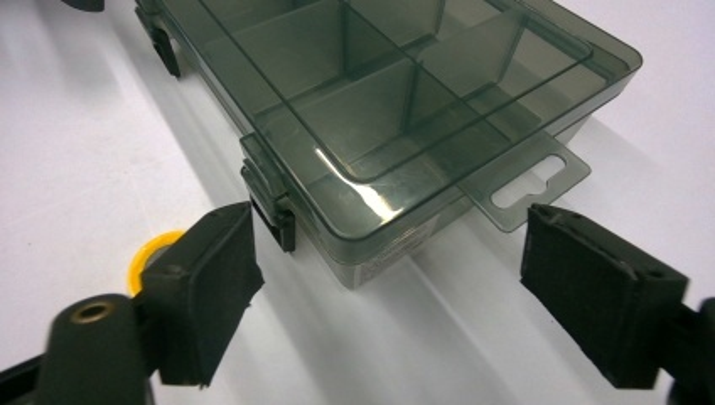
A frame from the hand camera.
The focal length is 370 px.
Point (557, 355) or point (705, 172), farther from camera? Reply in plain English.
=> Point (705, 172), by depth.
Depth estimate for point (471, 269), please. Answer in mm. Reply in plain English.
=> Around 138mm.
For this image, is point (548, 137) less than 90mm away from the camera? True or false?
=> false
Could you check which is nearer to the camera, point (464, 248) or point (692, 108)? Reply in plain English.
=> Looks like point (464, 248).
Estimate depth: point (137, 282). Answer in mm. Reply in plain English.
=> Looks like 120mm.
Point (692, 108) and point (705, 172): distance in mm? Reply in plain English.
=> Roughly 42mm in a straight line.
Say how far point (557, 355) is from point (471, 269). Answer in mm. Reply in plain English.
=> Best guess: 39mm.
